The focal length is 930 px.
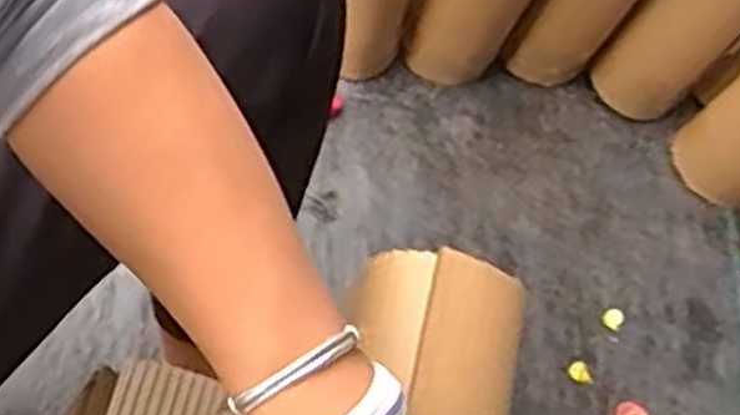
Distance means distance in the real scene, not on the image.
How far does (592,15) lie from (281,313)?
0.664 meters

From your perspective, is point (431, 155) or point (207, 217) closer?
point (207, 217)

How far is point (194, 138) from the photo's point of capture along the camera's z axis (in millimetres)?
310

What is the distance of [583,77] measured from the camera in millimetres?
998

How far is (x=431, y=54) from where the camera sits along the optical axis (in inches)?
36.84

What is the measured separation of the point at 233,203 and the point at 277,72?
0.165 m

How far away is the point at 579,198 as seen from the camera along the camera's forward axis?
941mm

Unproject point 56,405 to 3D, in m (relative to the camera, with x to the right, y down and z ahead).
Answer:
(-0.261, 0.167, 0.738)

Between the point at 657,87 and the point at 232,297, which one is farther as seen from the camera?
the point at 657,87

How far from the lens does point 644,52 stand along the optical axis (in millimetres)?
934

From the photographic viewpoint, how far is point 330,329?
327 mm

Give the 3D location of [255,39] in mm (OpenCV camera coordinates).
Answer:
(-56, -80, 449)

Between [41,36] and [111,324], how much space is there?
51.6cm

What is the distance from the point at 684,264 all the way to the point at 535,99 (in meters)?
0.210

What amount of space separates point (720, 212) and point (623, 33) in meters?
0.190

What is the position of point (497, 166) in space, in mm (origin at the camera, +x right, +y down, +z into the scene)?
(114, -37, 931)

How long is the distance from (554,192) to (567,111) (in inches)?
3.85

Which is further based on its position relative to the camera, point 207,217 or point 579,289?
point 579,289

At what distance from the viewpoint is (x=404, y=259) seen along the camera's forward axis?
431 mm

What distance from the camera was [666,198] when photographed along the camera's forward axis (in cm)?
95.8

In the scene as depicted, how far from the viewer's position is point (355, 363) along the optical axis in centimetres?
33.4
